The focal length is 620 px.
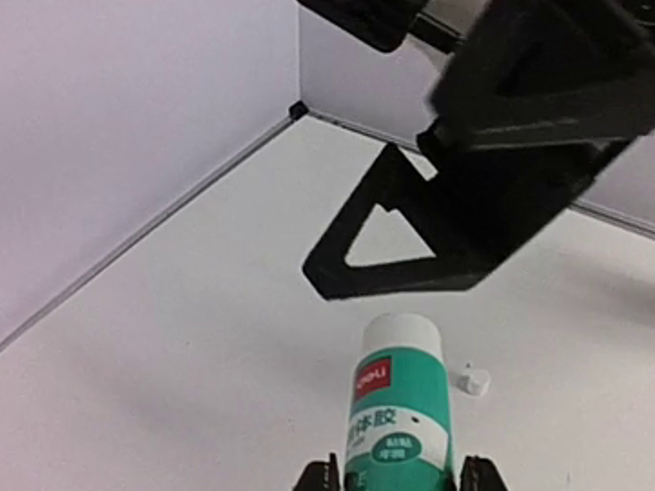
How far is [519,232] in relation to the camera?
8.87 inches

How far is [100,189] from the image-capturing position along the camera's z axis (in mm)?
699

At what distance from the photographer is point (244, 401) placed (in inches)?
22.95

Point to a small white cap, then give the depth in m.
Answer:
[472, 379], 0.591 m

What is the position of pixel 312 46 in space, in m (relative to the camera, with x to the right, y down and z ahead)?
(-0.026, -0.307, 0.921)

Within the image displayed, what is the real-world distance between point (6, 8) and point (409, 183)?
466 mm

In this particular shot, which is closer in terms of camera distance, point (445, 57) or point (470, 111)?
point (470, 111)

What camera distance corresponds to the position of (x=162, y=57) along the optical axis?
700 mm

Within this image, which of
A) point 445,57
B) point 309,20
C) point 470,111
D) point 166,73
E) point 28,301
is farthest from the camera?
point 309,20

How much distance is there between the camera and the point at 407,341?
11.9 centimetres

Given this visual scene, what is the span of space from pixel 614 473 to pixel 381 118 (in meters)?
0.625

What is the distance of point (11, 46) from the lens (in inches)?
20.65

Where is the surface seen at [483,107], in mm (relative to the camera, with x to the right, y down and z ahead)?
(37, -32, 139)

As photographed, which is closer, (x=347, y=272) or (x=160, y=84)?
(x=347, y=272)

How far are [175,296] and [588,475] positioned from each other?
18.48 inches

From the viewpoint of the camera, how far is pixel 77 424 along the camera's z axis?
0.557 metres

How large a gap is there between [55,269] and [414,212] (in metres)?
0.563

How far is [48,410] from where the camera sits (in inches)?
22.32
